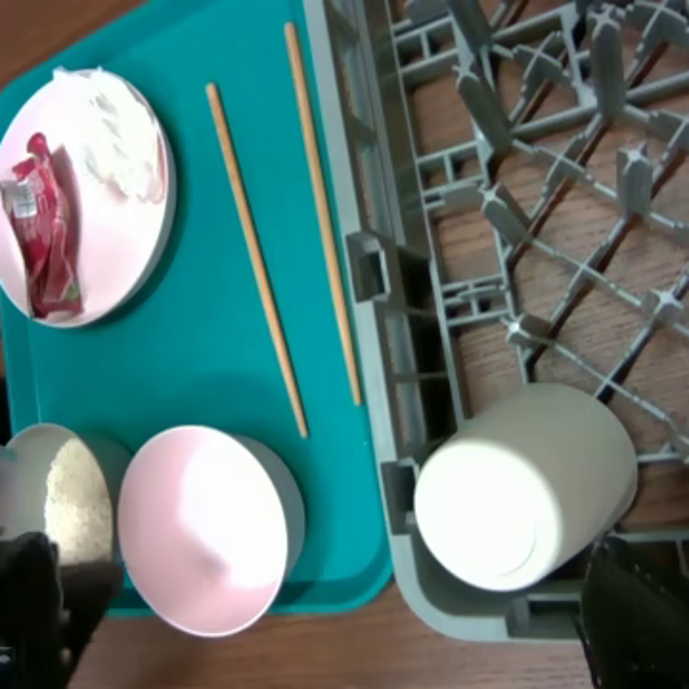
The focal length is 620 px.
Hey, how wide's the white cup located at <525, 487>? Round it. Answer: The real-world width of the white cup located at <525, 487> is close to 6 cm.
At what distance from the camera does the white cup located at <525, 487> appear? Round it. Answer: In camera coordinates, the white cup located at <525, 487> has a depth of 21 cm.
